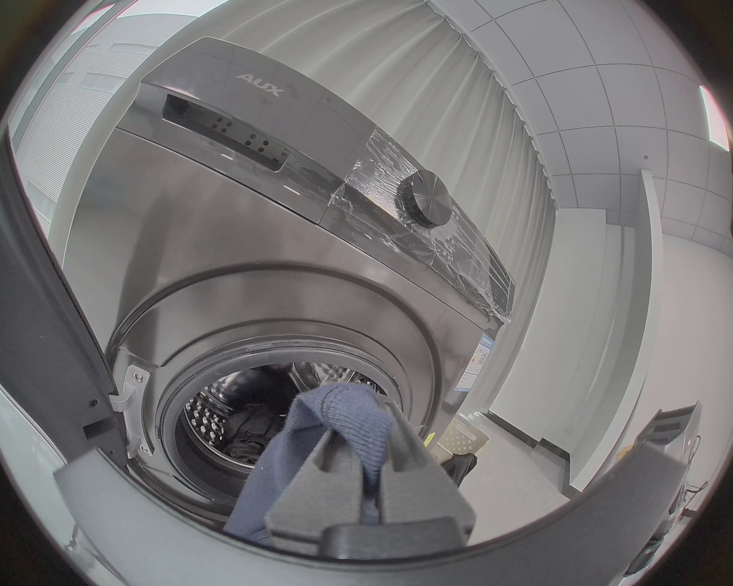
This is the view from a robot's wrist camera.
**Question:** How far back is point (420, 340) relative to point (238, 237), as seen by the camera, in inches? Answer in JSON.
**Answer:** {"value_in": 4.4}

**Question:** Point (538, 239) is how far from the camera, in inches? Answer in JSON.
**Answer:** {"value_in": 61.0}

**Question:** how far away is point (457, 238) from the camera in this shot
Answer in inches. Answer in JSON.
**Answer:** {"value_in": 8.8}

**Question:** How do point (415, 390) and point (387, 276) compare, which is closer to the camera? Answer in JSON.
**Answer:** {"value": "point (387, 276)"}

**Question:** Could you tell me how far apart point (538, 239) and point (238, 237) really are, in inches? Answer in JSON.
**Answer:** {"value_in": 92.7}

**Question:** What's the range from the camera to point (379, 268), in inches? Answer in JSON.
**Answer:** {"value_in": 7.3}

